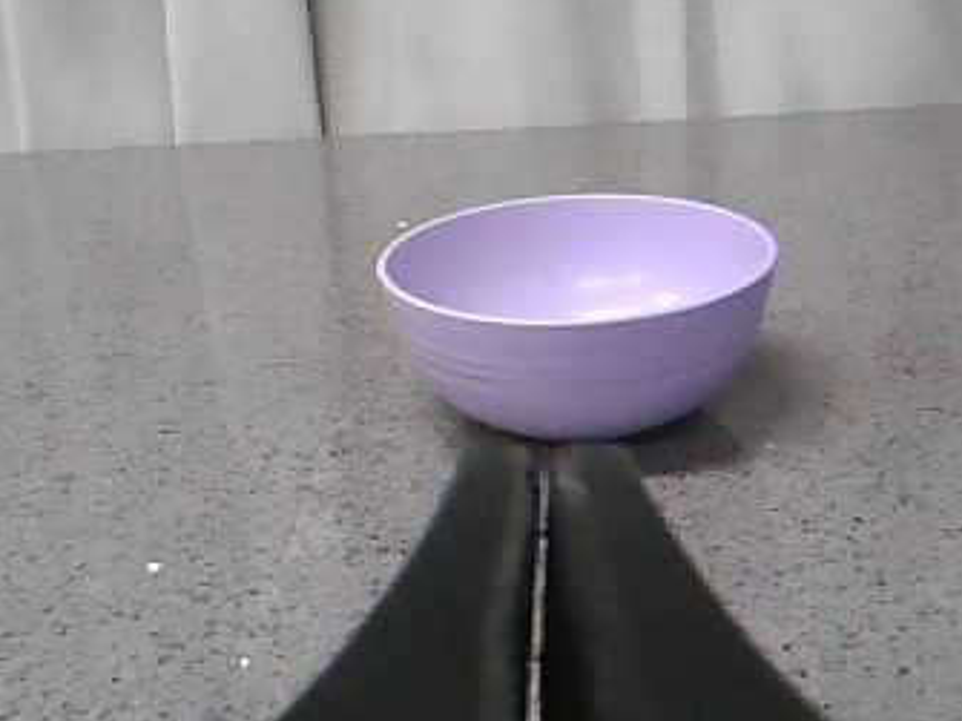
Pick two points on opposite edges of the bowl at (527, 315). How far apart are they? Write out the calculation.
Physical span ≈ 11.4 cm
Endpoints: (394, 315), (762, 315)
Span in pixels = 762 − 394 = 368 px
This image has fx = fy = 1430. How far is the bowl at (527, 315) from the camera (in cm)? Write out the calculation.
Distance = focal length × physical span ÷ span in pixels = 1430 × 11.4 ÷ 368 = 44.3 cm
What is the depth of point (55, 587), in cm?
40.3
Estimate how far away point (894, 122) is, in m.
0.881
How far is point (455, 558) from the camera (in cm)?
9.6
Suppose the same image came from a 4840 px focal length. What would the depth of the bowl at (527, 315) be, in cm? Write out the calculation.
Distance = focal length × physical span ÷ span in pixels = 4840 × 11.4 ÷ 368 = 149.9 cm
